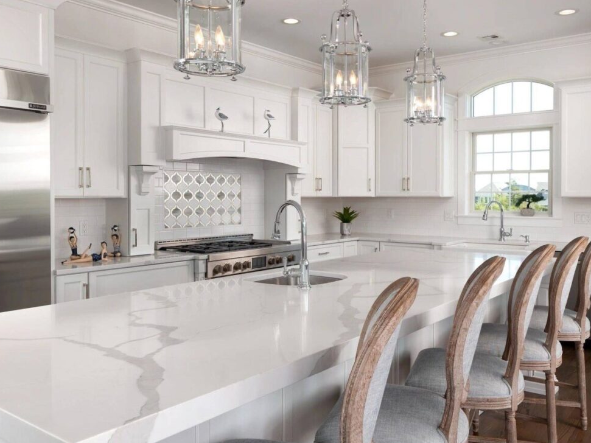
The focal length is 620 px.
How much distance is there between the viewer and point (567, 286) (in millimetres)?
3068

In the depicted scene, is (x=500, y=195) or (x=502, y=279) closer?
(x=502, y=279)

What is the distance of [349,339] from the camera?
68.9 inches

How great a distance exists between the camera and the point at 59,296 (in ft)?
12.3

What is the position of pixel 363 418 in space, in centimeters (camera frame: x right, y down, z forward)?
(15, 44, 136)

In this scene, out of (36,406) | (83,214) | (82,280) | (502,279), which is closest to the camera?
(36,406)

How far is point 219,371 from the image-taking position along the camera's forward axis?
1.40 meters

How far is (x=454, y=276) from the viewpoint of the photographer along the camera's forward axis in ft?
10.3

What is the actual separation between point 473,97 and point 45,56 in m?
4.58

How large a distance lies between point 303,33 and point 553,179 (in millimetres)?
2828

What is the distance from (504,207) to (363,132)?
1.67 meters

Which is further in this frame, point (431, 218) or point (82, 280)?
point (431, 218)

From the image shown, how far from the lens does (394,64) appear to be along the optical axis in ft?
23.4

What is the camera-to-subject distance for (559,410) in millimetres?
4016

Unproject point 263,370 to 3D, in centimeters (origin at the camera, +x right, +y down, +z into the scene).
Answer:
(-7, 35, 142)

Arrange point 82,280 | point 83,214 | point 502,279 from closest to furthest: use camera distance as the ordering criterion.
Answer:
point 502,279 < point 82,280 < point 83,214

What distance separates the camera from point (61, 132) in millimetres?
4126

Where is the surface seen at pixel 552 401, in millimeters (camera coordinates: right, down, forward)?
(1229, 866, 3008)

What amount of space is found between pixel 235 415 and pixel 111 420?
816mm

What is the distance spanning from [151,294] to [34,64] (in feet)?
6.12

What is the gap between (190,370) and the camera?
1412 millimetres

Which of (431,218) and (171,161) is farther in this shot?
(431,218)

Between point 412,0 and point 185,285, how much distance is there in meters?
3.20
